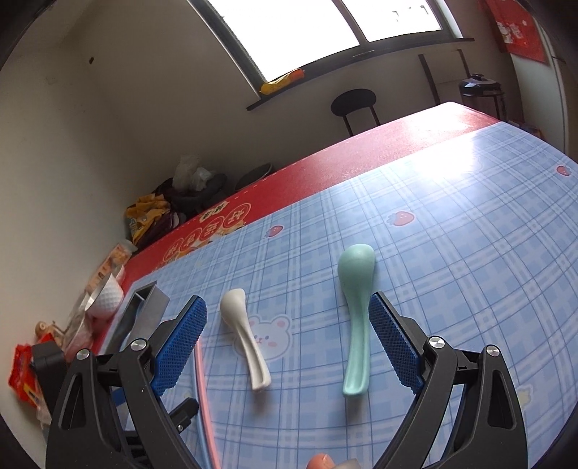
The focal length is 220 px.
[request] What's the z-distance of point x=445, y=134 from the camera in centimetres?
[reply] 27.8 cm
[request] What is the distance between the camera and point x=118, y=188 in centimetres?
[reply] 96.1 cm
[request] Estimate depth: the white spoon @ x=246, y=336. In centimetres, please.
[reply] 19.5 cm
[request] The teal spoon @ x=356, y=318 and point x=312, y=251: which one is nearer to the camera?
[reply] The teal spoon @ x=356, y=318
[request] Depth to point x=253, y=301, please. In centimetres, please.
[reply] 23.8 cm
[request] What's the depth of point x=184, y=175 in this frame in centimetres?
[reply] 104.9 cm
